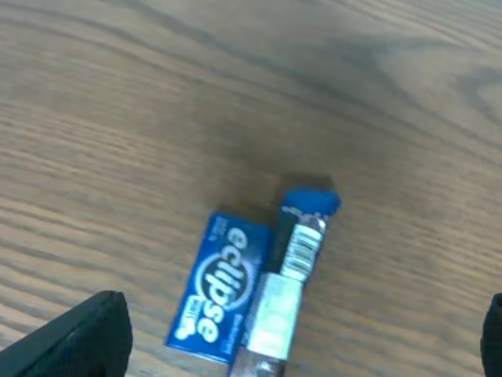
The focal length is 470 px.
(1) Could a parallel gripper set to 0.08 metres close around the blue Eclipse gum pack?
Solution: yes
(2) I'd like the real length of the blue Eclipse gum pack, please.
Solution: It's about 0.076 metres long.
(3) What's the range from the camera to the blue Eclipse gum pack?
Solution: I'd estimate 0.249 metres.
